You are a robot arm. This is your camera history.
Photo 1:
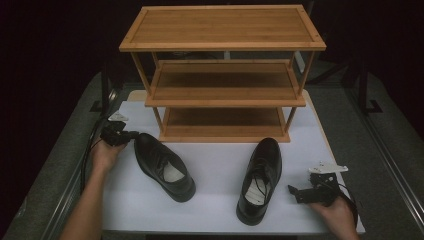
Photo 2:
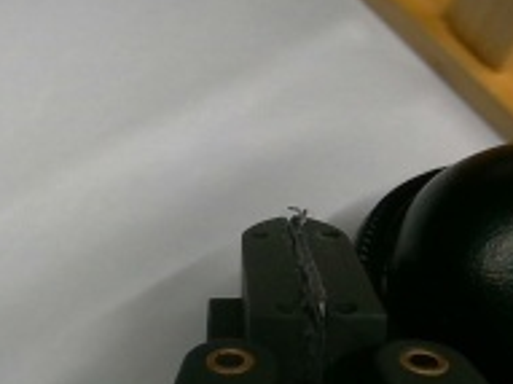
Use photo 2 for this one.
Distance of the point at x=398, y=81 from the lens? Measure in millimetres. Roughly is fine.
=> about 163mm
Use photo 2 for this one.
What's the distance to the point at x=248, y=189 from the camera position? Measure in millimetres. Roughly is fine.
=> about 148mm
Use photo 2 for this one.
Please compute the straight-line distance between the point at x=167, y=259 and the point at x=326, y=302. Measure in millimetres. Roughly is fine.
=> about 68mm
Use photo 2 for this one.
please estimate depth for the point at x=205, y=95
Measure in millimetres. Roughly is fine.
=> about 162mm
